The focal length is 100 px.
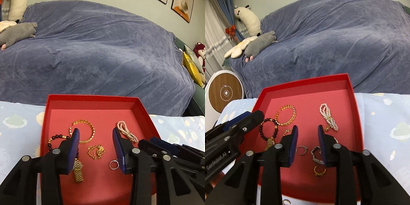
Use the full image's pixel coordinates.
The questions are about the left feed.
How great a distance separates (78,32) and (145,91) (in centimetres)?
79.0

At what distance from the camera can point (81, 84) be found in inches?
26.96

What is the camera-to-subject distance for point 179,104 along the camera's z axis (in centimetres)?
87.6

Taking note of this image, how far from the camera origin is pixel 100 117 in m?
0.271

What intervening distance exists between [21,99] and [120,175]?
85.6 centimetres

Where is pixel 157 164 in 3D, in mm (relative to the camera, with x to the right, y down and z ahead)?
(48, 52, 70)

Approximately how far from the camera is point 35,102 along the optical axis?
705 mm

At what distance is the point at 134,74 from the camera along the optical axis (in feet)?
2.292

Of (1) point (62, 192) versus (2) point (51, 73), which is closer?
(1) point (62, 192)

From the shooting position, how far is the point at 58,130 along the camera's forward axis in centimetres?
21.2

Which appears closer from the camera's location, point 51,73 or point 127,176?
point 127,176

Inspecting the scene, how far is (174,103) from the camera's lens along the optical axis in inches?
33.69

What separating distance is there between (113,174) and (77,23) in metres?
1.109

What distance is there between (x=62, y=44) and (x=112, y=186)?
0.859 meters

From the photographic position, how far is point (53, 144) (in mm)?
186

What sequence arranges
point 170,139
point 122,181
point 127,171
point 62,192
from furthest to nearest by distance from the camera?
point 170,139
point 122,181
point 62,192
point 127,171

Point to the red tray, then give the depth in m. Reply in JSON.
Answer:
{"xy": [145, 113], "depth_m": 0.259}

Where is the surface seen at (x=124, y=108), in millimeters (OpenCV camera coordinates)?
(64, 18, 308)
